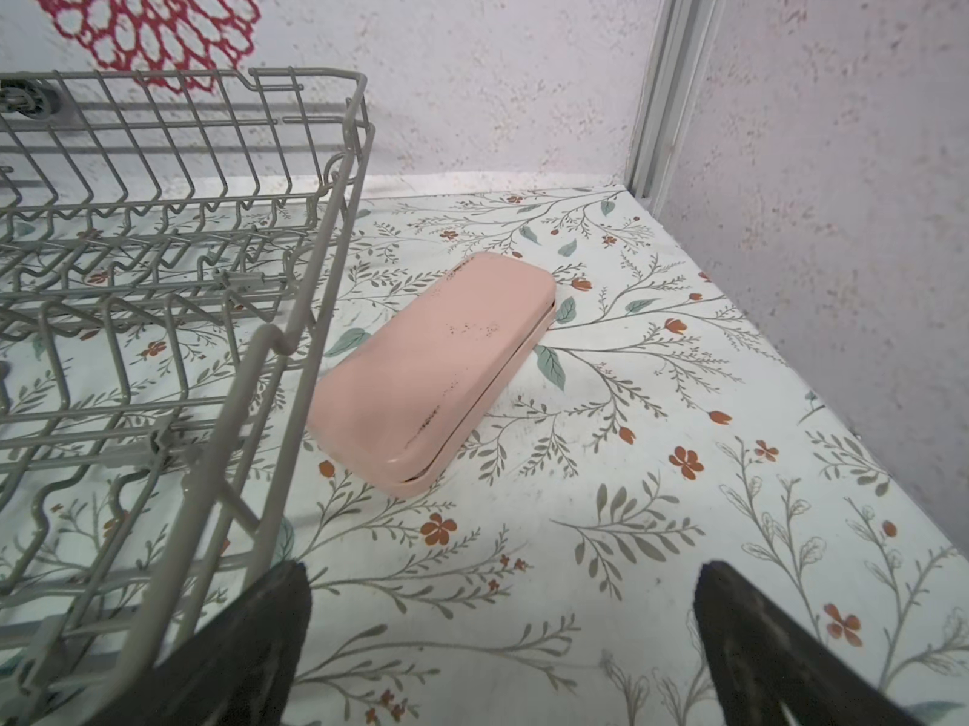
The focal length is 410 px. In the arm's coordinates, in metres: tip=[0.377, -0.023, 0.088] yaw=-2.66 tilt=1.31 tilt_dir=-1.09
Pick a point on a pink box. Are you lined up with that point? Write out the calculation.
Pink box: at (401, 402)
Going straight down, the gripper lands at: (498, 673)
Gap right in the image ~ -0.044 m
Gap up in the image ~ 0.087 m
Image right, in the arm's axes = (cos(yaw), sin(yaw)) = (cos(-2.66), sin(-2.66)) = (-0.886, -0.463)
Image up, in the arm's axes = (-sin(yaw), cos(yaw)) = (0.463, -0.886)
Move = gap right * image right + gap up * image up = -0.044 * (-0.886, -0.463) + 0.087 * (0.463, -0.886) = (0.079, -0.057) m
Goal = tip + move = (0.377, -0.023) + (0.079, -0.057) = (0.456, -0.080) m
Distance to move = sqrt(0.079**2 + (-0.057)**2) = 0.097 m
Lined up (within 0.02 m)? 0.097 >= 0.02, so no
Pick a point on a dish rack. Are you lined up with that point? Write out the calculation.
Dish rack: at (143, 205)
Going straight down, the gripper lands at: (498, 673)
Gap right in the image ~ -0.313 m
Gap up in the image ~ 0.315 m
Image right, in the arm's axes = (cos(yaw), sin(yaw)) = (cos(-2.66), sin(-2.66)) = (-0.886, -0.463)
Image up, in the arm's axes = (-sin(yaw), cos(yaw)) = (0.463, -0.886)
Move = gap right * image right + gap up * image up = -0.313 * (-0.886, -0.463) + 0.315 * (0.463, -0.886) = (0.423, -0.134) m
Goal = tip + move = (0.377, -0.023) + (0.423, -0.134) = (0.800, -0.157) m
Distance to move = sqrt(0.423**2 + (-0.134)**2) = 0.444 m
Lined up (within 0.02 m)? 0.444 >= 0.02, so no
